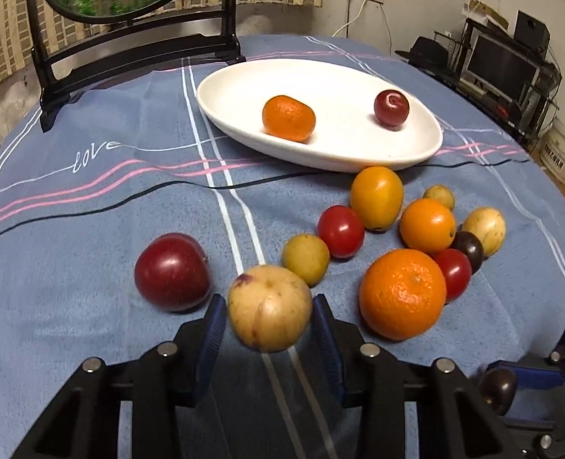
The 3D distance between the matte yellow-tan round fruit at (270,307) and the dimpled mandarin at (289,118) comes to 0.145 m.
Out of the shiny red plum at (391,108) and the spot at (279,148), the one further from the camera is the shiny red plum at (391,108).
The distance from the camera to the dimpled mandarin at (289,118) is 0.189 m.
The range from the camera to the matte yellow-tan round fruit at (270,307) is 0.105 m.
Between the spot at (118,176) and the spot at (200,126), the more distant from the lens is the spot at (200,126).
Between the shiny red plum at (391,108) and the spot at (200,126), the distance is 0.196 m.
The spot at (375,367) and the spot at (180,188) are 0.156 m apart.
In this image, the depth of the spot at (180,188) is roughly 0.167 m.
